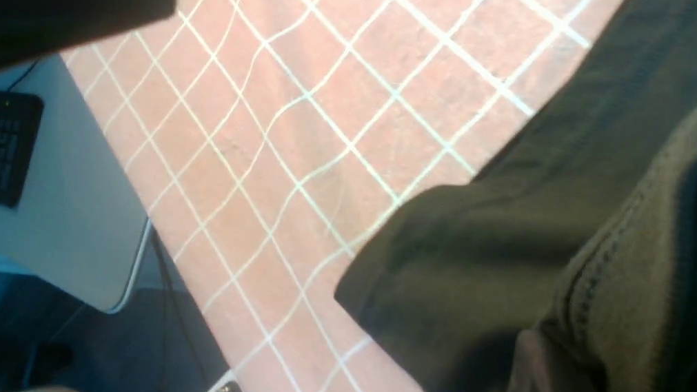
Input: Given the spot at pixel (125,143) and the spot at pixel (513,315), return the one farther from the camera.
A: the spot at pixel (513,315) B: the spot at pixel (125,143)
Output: B
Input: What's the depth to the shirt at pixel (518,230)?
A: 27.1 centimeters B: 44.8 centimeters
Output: A
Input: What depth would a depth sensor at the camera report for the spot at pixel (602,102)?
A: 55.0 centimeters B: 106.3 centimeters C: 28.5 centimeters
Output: C
